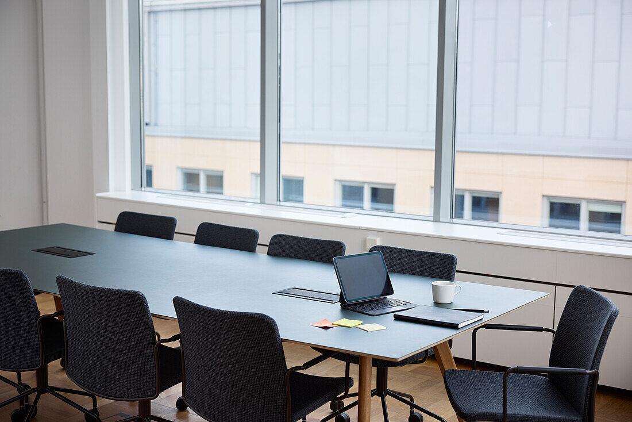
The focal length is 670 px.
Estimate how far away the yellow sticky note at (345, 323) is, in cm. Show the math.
Endpoints: (335, 321), (360, 324)
True span ≈ 10.4 cm
Span in the image = √((360 - 335)² + (324 - 321)²) = 25 px
Distance = focal length × true span / span in the image = 670 × 10.4 / 25 = 278.7 cm
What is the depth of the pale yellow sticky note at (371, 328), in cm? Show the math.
Endpoints: (358, 328), (385, 327)
True span ≈ 11.2 cm
Span in the image = √((385 - 358)² + (328 - 327)²) = 27 px
Distance = focal length × true span / span in the image = 670 × 11.2 / 27 = 277.9 cm
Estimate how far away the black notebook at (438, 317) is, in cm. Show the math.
Endpoints: (397, 312), (474, 322)
True span ≈ 32.7 cm
Span in the image = √((474 - 397)² + (322 - 312)²) = 78 px
Distance = focal length × true span / span in the image = 670 × 32.7 / 78 = 280.9 cm
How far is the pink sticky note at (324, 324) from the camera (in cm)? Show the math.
Endpoints: (311, 325), (337, 325)
True span ≈ 10.5 cm
Span in the image = 337 - 311 = 26 px
Distance = focal length × true span / span in the image = 670 × 10.5 / 26 = 270.6 cm
